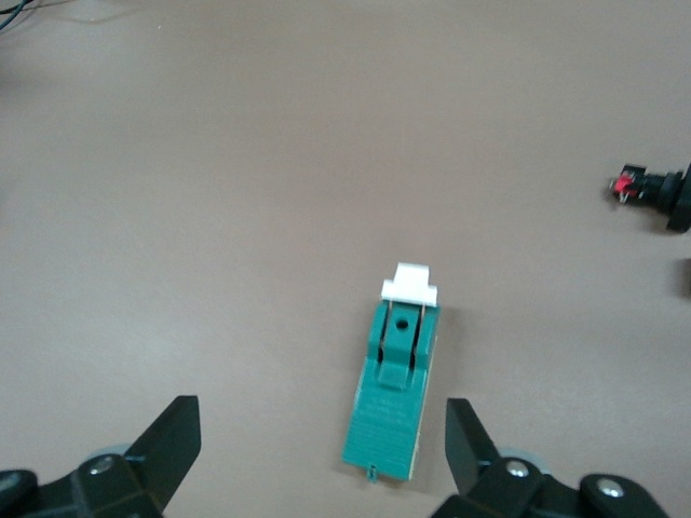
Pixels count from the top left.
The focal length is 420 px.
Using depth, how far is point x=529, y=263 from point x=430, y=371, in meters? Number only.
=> 0.12
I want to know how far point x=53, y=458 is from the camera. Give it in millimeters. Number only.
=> 322
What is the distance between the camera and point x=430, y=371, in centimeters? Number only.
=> 30
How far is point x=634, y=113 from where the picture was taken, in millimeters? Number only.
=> 395
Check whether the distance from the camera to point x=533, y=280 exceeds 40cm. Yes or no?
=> no
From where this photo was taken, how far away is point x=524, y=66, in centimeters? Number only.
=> 45
